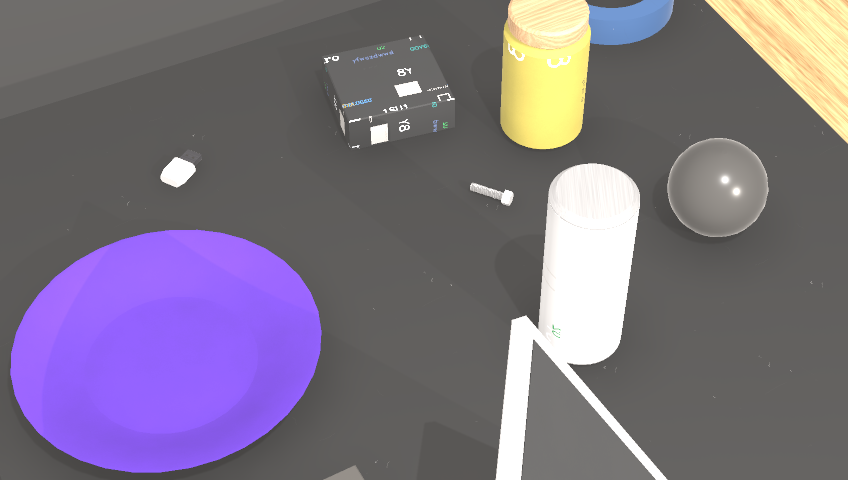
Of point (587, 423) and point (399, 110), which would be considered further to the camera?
point (399, 110)

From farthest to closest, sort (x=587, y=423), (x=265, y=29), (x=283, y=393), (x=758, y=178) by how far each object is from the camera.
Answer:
(x=265, y=29) > (x=758, y=178) > (x=283, y=393) > (x=587, y=423)

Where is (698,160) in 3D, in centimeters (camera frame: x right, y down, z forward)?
(18.1, -5.2, 96.4)

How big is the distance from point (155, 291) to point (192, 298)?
2.5cm

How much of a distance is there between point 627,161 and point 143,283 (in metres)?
0.35

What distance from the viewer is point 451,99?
105.7 centimetres

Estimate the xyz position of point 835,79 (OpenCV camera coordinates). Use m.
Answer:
(0.709, -0.276, 2.521)

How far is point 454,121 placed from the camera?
3.521 ft

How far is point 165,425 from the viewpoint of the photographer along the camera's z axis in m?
0.90

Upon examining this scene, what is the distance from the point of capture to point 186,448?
87.3 centimetres

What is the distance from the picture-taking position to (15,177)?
1048mm

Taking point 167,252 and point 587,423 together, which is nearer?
point 587,423

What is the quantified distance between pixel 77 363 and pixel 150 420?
0.220ft

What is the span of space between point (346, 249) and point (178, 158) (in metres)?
0.15

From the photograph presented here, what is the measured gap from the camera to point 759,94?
1.10 m

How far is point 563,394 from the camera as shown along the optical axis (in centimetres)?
71.0

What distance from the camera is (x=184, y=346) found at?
937 millimetres
